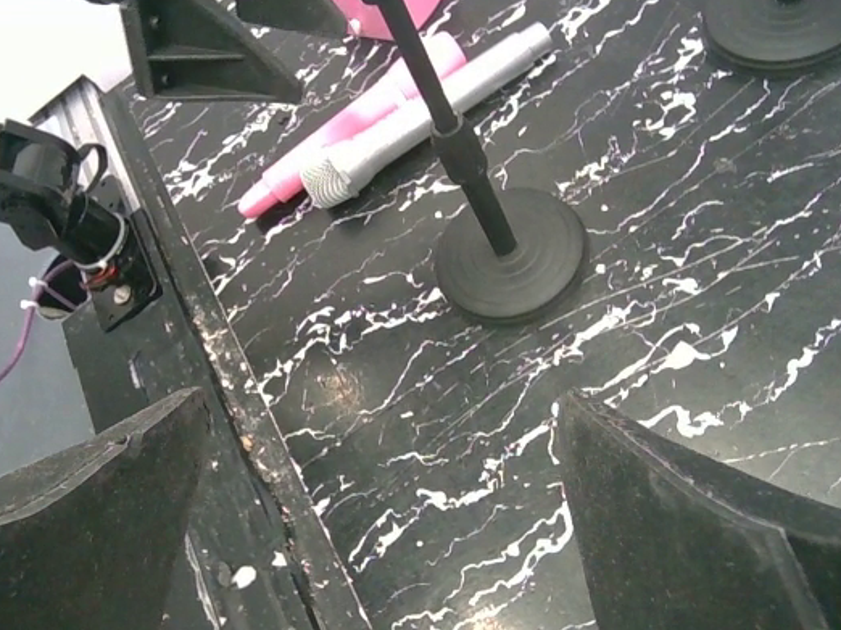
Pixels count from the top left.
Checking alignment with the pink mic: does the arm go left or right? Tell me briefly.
For the pink mic, it's left.
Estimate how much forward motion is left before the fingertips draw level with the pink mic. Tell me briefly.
Approximately 14.5 in.
